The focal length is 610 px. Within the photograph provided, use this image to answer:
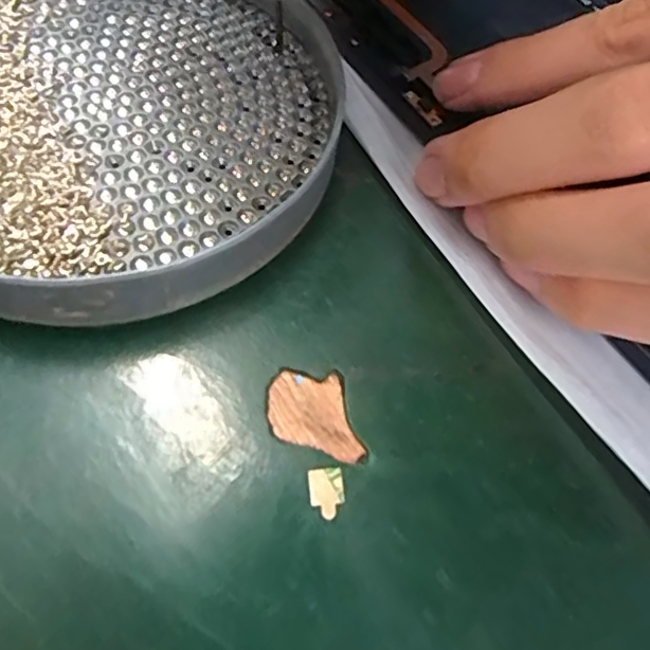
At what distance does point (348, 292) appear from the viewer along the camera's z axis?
137 mm

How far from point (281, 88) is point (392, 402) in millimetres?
85

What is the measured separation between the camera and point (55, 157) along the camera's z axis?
134 millimetres

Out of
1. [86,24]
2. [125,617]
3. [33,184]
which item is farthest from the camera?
[86,24]

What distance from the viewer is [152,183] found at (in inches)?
5.32

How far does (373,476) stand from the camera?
0.121 m

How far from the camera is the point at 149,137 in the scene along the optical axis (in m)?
0.141

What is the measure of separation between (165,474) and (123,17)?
0.124 metres

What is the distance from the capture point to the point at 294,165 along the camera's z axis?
142 millimetres

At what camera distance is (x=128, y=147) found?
0.139 metres

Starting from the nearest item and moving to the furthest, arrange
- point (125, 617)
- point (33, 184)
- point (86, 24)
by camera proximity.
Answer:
1. point (125, 617)
2. point (33, 184)
3. point (86, 24)

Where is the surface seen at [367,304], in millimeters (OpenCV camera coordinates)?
(9, -5, 135)

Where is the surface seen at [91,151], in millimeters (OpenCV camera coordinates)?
(-55, -40, 137)

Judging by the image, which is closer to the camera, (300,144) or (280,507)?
(280,507)

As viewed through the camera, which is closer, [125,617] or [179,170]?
[125,617]

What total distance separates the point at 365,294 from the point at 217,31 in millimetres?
89

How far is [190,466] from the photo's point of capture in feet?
0.386

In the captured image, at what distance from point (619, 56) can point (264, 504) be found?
119 millimetres

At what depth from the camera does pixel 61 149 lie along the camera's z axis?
13.5 cm

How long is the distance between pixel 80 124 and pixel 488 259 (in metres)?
0.102

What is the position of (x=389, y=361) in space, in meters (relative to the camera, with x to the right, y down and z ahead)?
(0.013, 0.007, 0.131)

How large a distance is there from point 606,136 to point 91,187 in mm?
105
